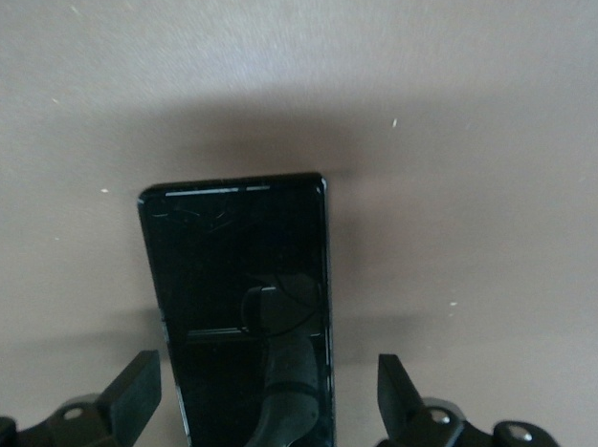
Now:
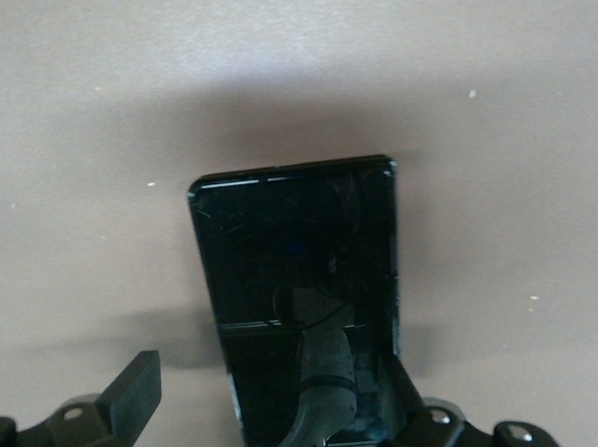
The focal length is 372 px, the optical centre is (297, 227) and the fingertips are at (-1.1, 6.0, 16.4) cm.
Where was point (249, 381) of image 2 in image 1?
[199, 387]
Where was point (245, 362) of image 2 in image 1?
[195, 368]
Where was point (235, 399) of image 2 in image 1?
[184, 405]
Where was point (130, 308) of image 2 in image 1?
[82, 308]
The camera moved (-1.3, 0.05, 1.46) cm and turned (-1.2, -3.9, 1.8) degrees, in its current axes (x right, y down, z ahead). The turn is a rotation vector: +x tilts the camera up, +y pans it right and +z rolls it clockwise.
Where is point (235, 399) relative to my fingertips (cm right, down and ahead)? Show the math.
Same point in image 1: (184, 405)
Lens distortion: small, but there's too little parallax to triangulate reliably
Depth by eye ≈ 16.0 cm
Right of the camera = (x - centre x) * depth / focal length = (235 - 297) * 16.0 / 372 = -2.7 cm
Down from the camera = (y - centre y) * depth / focal length = (399 - 227) * 16.0 / 372 = 7.4 cm
Offset = (right, down, depth) - fingertips = (-2.7, 7.4, 16.0) - (-1.1, 6.0, 16.4) = (-1.6, 1.4, -0.4) cm
If I closed now, would that point be between the fingertips? maybe
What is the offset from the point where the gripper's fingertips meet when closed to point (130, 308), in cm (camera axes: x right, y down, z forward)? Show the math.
Same point in image 1: (82, 308)
Lens distortion: small, but there's too little parallax to triangulate reliably
Depth by eye ≈ 15.2 cm
Right of the camera = (x - centre x) * depth / focal length = (130 - 297) * 15.2 / 372 = -6.8 cm
Down from the camera = (y - centre y) * depth / focal length = (308 - 227) * 15.2 / 372 = 3.3 cm
Offset = (right, down, depth) - fingertips = (-6.8, 3.3, 15.2) - (-1.1, 6.0, 16.4) = (-5.7, -2.7, -1.2) cm
If I closed now, would that point be between the fingertips? no
